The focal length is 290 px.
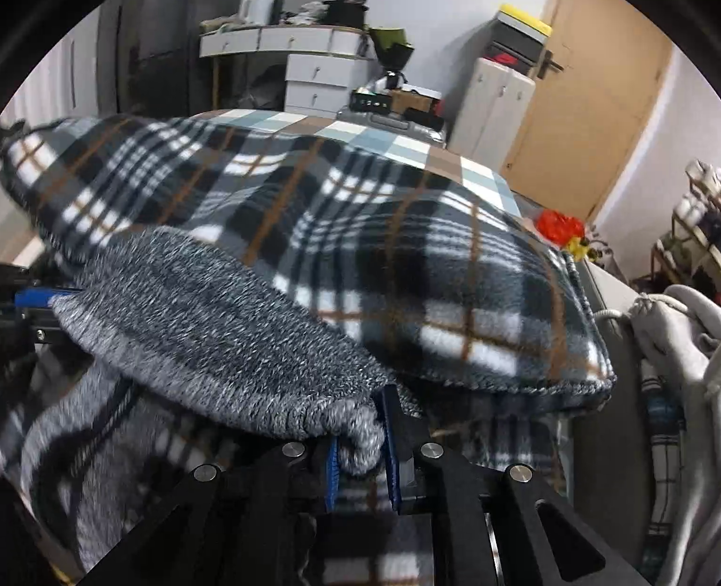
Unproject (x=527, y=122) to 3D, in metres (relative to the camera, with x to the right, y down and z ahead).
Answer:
(1.060, -1.125, 1.412)

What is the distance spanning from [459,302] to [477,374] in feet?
0.102

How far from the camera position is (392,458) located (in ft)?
0.224

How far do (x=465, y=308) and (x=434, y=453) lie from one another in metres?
0.066

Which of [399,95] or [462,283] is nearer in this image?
[462,283]

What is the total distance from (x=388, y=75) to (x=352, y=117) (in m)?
0.519

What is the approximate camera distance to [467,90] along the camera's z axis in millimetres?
1066

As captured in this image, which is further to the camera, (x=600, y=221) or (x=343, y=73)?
(x=600, y=221)

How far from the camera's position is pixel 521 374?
104 millimetres

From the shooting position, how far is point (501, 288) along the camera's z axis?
0.116 metres

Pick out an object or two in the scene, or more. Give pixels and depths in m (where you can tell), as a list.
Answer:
- grey marled knit garment [213,321]
- plaid fleece blanket [402,254]
- wooden door [591,84]
- checked sheet [378,141]: 0.462 m
- light grey hooded sweatshirt [685,330]

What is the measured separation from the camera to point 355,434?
8.0 centimetres

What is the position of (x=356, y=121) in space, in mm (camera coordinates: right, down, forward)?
(-17, -740, 1099)

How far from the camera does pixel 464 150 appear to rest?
4.089 ft

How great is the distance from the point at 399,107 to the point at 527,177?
113.4 centimetres

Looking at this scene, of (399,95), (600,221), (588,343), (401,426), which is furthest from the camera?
(600,221)

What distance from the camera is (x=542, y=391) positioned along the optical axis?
0.100m

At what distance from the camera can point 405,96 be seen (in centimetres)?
111.0
